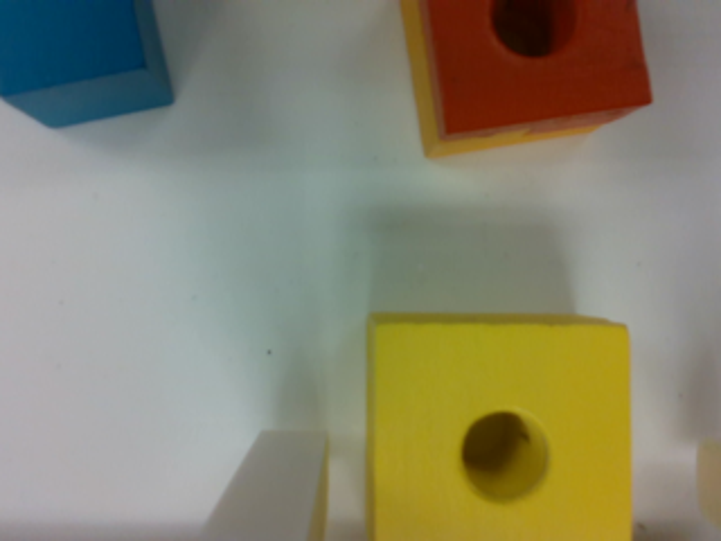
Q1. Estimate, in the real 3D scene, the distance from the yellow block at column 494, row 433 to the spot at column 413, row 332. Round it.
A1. 4 cm

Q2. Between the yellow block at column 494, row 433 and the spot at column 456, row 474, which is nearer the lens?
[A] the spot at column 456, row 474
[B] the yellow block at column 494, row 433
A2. A

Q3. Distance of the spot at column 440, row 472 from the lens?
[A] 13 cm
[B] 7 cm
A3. A

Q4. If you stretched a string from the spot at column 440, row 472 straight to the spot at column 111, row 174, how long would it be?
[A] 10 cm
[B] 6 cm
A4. A

